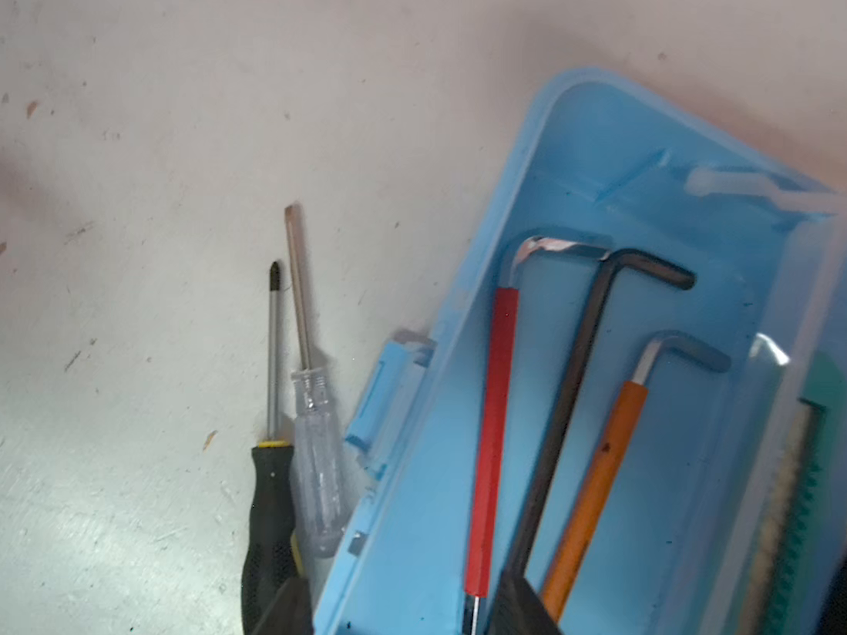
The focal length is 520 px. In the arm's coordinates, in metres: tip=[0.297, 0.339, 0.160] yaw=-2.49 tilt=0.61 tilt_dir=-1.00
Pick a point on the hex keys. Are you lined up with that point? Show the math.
Hex keys: pixel (489, 449)
Spot straight below the gripper: (380, 514)
Error right in the picture ≈ 0.050 m
Error up in the picture ≈ 0.012 m
Picture right, in the arm's axes = (cos(yaw), sin(yaw)) = (cos(-2.49), sin(-2.49)) = (-0.795, -0.606)
Picture up, in the arm's axes = (-sin(yaw), cos(yaw)) = (0.606, -0.795)
Move = error right × picture right + error up × picture up = 0.050 × (-0.795, -0.606) + 0.012 × (0.606, -0.795) = (-0.032, -0.040) m
Goal = tip + move = (0.297, 0.339) + (-0.032, -0.040) = (0.265, 0.299) m
Distance to move = √((-0.032)² + (-0.040)²) = 0.051 m
Lined up (within 0.02 m)? 0.051 ≥ 0.02, so no
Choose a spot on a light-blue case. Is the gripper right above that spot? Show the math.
Light-blue case: pixel (589, 114)
Spot straight below the gripper: (380, 514)
Error right in the picture ≈ 0.081 m
Error up in the picture ≈ 0.134 m
Picture right, in the arm's axes = (cos(yaw), sin(yaw)) = (cos(-2.49), sin(-2.49)) = (-0.795, -0.606)
Picture up, in the arm's axes = (-sin(yaw), cos(yaw)) = (0.606, -0.795)
Move = error right × picture right + error up × picture up = 0.081 × (-0.795, -0.606) + 0.134 × (0.606, -0.795) = (0.017, -0.156) m
Goal = tip + move = (0.297, 0.339) + (0.017, -0.156) = (0.314, 0.183) m
Distance to move = √(0.017² + (-0.156)²) = 0.157 m
Lined up (within 0.02 m)? 0.157 ≥ 0.02, so no
